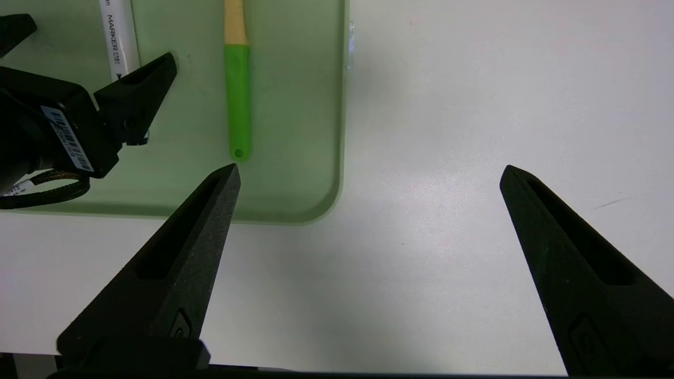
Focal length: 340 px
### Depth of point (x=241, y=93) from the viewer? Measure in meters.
0.228 m

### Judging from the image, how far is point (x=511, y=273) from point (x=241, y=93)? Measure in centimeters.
24.3 cm

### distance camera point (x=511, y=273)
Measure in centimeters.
26.9 cm

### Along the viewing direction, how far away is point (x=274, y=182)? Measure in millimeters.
255 mm

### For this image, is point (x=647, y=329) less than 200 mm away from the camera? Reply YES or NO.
YES

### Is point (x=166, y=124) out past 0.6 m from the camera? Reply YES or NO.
NO

